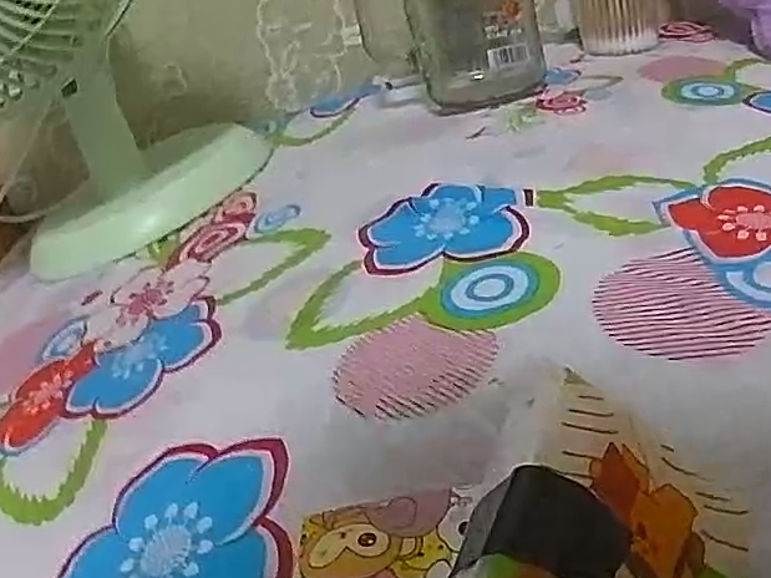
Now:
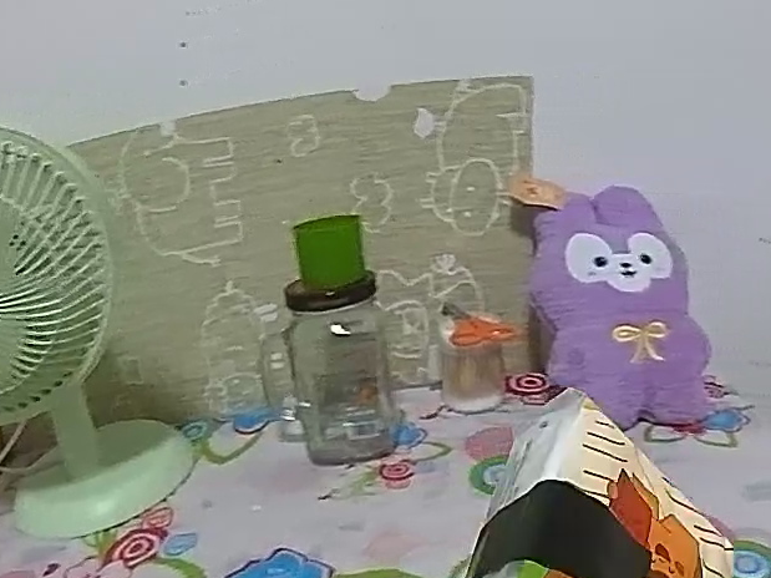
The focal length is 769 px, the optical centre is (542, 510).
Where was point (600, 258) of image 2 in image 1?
out of view
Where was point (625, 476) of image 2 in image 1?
moved
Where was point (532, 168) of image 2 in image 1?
out of view
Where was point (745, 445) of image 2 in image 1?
out of view
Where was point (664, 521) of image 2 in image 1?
moved
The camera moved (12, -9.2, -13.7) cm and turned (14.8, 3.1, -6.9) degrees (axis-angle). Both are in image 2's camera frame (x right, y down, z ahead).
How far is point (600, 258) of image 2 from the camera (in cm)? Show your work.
Same point in image 1: out of view, so can't triangulate
Depth ≈ 60.2 cm
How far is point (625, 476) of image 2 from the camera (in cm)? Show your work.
Same point in image 1: it moved, so can't triangulate
Depth ≈ 13.8 cm
